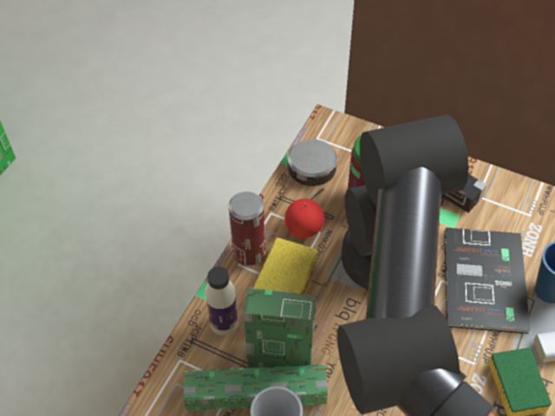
Find the distance between the surface at (519,383) and the camera. In mm, please.
Answer: 1130 millimeters
Find the distance between the book near (486,281) and the camera. In mm, please.
Answer: 1251 millimeters
Find the distance between the can near (312,162) and the camera. In mm, please.
Answer: 1366 millimeters
Find the distance between the bottle near (221,302) and the camera. In mm, please.
Answer: 1132 millimeters
Find the distance between the surface at (149,40) and the camera. In mm, please.
Answer: 2631 millimeters
Find the distance between the surface at (409,375) and the camera. In mm, please.
Answer: 871 millimeters
What's the camera depth reading for the surface at (274,344)? In mm, please.
Answer: 1107 millimeters
